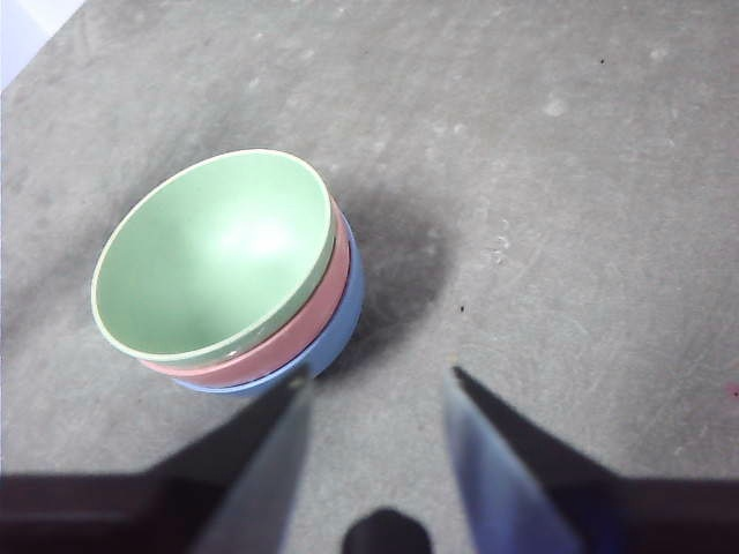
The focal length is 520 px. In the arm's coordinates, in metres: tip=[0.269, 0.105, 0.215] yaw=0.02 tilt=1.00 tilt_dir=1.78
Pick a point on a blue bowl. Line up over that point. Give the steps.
Blue bowl: pixel (329, 343)
Spot straight below the gripper: (480, 534)
Offset right in the image ≈ -0.070 m
Offset up in the image ≈ 0.092 m
Image right, in the arm's axes = (cos(yaw), sin(yaw)) = (cos(0.02), sin(0.02)) = (1.000, 0.020)
Image up, in the arm's axes = (-sin(yaw), cos(yaw)) = (-0.020, 1.000)
Move = offset right × image right + offset up × image up = -0.070 × (1.000, 0.020) + 0.092 × (-0.020, 1.000) = (-0.072, 0.091) m
Goal = tip + move = (0.269, 0.105) + (-0.072, 0.091) = (0.197, 0.196) m
Length of the move = √((-0.072)² + 0.091²) = 0.116 m
Lined up already (within 0.02 m)? 0.116 ≥ 0.02, so no
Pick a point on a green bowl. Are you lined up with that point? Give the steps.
Green bowl: pixel (219, 256)
Spot straight below the gripper: (480, 534)
Offset right in the image ≈ -0.163 m
Offset up in the image ≈ 0.179 m
Image right, in the arm's axes = (cos(yaw), sin(yaw)) = (cos(0.02), sin(0.02)) = (1.000, 0.020)
Image up, in the arm's axes = (-sin(yaw), cos(yaw)) = (-0.020, 1.000)
Move = offset right × image right + offset up × image up = -0.163 × (1.000, 0.020) + 0.179 × (-0.020, 1.000) = (-0.167, 0.176) m
Goal = tip + move = (0.269, 0.105) + (-0.167, 0.176) = (0.102, 0.281) m
Length of the move = √((-0.167)² + 0.176²) = 0.243 m
Lined up (within 0.02 m)? 0.243 ≥ 0.02, so no
